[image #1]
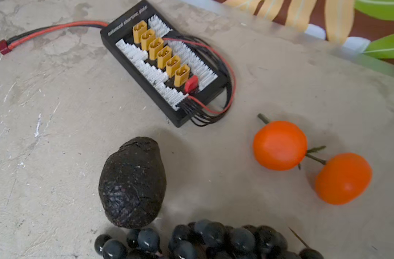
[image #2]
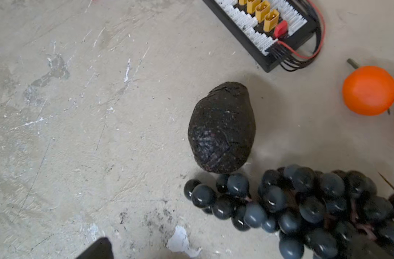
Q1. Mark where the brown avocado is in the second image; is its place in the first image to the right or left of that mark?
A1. Left

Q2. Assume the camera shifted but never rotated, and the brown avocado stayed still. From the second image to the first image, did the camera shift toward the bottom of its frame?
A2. No

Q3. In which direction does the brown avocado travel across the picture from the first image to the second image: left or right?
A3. Right

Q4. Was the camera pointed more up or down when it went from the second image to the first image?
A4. Up

